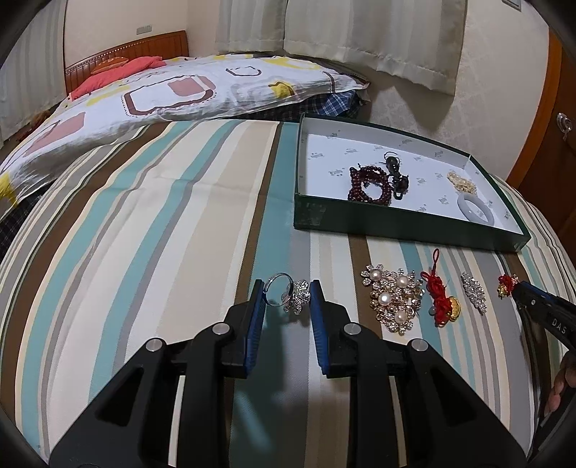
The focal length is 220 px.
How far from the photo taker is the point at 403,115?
2.444 feet

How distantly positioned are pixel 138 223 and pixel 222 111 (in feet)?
1.456

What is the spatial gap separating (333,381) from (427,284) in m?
0.106

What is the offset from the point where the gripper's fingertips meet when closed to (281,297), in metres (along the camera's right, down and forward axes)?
(-0.004, 0.006, 0.002)

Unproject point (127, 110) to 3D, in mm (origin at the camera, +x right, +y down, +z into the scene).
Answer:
(-386, -294, 369)

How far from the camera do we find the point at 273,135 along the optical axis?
306 mm

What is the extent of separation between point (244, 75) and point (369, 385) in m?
0.783

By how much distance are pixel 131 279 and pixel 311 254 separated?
0.141 meters

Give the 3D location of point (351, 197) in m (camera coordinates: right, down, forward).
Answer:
(0.063, -0.034, 0.210)

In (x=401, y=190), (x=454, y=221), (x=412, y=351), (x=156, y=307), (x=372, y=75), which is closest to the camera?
(x=412, y=351)

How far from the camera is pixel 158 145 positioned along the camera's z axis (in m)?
0.278

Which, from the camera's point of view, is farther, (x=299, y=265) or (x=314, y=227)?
(x=314, y=227)

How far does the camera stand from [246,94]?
0.530 metres

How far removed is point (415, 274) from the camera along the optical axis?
0.159 m

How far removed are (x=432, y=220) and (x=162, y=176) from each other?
10.90 inches

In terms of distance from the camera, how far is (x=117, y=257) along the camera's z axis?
0.144 m

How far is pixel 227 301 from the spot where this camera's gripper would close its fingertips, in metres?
0.040

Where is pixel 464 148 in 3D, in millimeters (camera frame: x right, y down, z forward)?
(691, -328, 612)

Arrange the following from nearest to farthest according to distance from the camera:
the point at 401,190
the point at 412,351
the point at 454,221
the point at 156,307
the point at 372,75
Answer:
the point at 412,351
the point at 156,307
the point at 454,221
the point at 401,190
the point at 372,75

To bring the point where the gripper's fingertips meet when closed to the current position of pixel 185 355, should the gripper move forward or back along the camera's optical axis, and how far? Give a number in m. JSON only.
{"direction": "back", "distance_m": 0.067}

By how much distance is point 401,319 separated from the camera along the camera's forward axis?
12.7 cm

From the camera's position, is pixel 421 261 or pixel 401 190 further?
pixel 401 190

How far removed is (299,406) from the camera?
9.3cm

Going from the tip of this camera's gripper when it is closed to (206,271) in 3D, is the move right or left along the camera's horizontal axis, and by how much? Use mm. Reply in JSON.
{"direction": "left", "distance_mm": 57}

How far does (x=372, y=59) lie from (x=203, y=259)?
3.120 feet

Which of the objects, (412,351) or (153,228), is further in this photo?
(153,228)

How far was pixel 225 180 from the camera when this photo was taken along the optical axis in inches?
8.65
